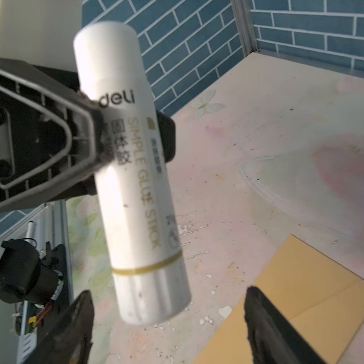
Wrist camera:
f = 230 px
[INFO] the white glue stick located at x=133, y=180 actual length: 89 mm
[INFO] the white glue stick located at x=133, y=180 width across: 23 mm
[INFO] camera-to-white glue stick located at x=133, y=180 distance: 71 mm
